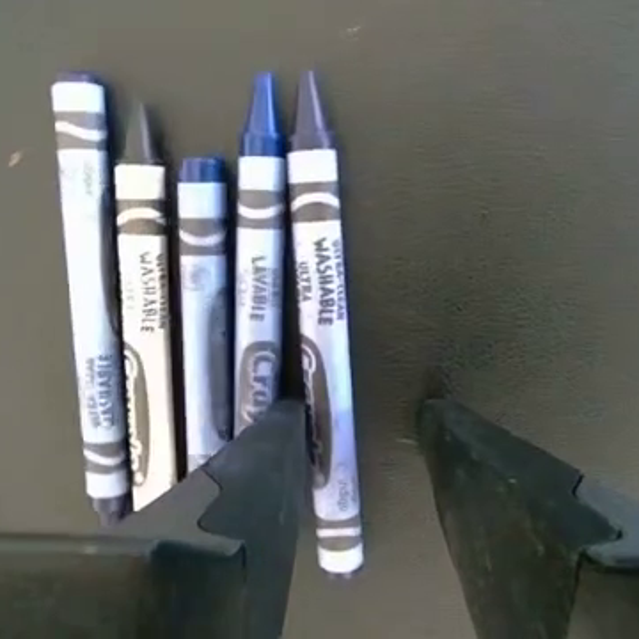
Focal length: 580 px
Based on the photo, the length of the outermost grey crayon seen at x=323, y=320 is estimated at nine centimetres.
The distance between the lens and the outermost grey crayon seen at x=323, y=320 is ten centimetres.
